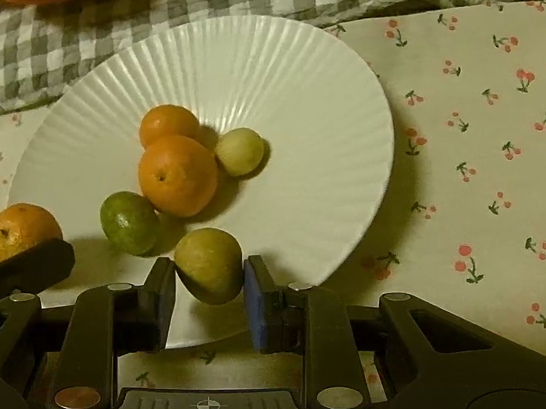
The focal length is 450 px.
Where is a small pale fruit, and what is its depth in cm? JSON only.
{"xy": [240, 152], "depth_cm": 23.5}
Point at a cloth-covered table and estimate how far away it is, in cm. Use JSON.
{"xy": [539, 136], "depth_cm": 19.8}
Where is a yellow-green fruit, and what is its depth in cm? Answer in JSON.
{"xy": [210, 264], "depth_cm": 13.2}
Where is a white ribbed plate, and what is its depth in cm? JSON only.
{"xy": [270, 70], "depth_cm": 26.1}
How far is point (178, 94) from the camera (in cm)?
28.5
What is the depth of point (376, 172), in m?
0.182
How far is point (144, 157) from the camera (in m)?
0.230
